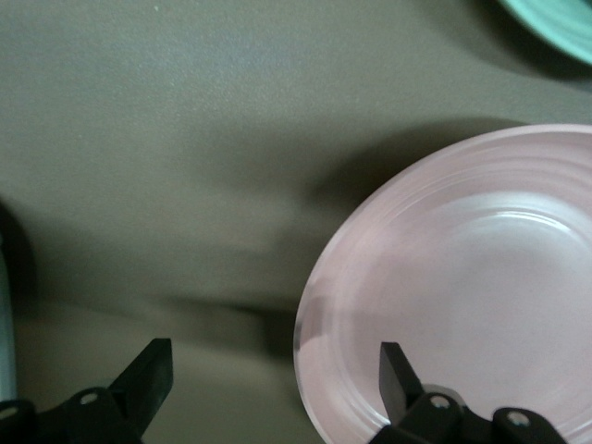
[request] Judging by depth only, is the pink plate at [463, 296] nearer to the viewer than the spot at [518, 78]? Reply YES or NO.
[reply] NO
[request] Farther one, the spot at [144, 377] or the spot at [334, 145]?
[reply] the spot at [334, 145]
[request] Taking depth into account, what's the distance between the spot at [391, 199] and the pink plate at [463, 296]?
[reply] 6.6 centimeters
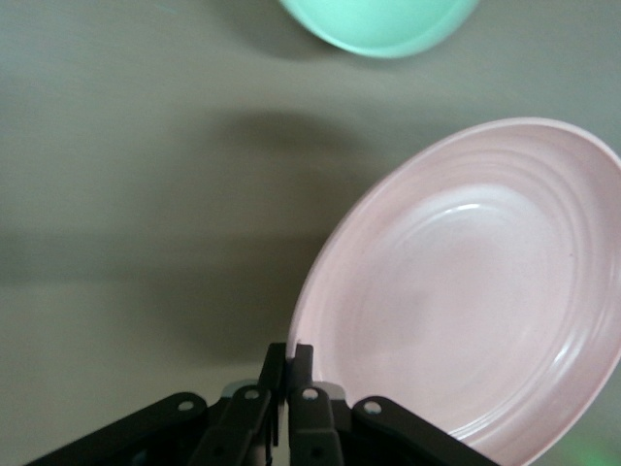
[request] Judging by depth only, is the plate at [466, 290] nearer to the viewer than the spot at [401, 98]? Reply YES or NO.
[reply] YES
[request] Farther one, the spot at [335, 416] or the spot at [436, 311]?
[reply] the spot at [436, 311]
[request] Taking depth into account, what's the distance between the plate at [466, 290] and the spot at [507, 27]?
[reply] 22.2 centimeters
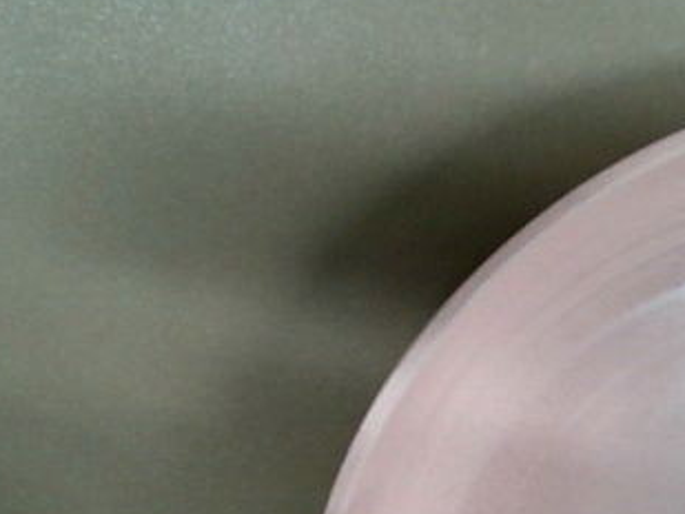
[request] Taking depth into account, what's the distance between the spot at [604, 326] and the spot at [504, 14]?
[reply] 5.6 centimeters
